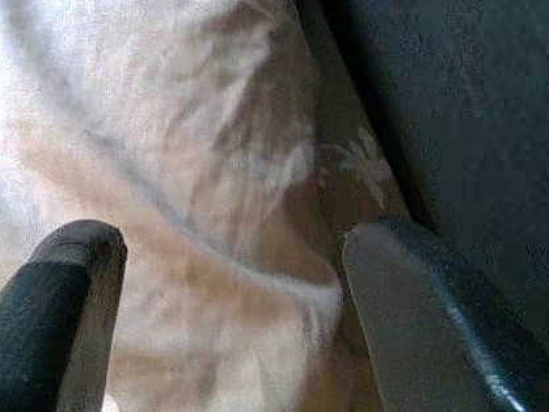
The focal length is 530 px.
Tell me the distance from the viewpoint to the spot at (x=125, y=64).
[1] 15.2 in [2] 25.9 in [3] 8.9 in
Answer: 3
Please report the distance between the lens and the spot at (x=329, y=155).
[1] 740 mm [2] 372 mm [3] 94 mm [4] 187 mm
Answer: 2
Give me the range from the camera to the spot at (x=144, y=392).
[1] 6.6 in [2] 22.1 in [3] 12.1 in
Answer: 1
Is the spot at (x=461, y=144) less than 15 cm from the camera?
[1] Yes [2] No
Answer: 2
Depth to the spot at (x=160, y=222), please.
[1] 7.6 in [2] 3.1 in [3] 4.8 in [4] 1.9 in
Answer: 1
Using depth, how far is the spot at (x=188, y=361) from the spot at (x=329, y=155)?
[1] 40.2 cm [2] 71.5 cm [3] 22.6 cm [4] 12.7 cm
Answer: 3
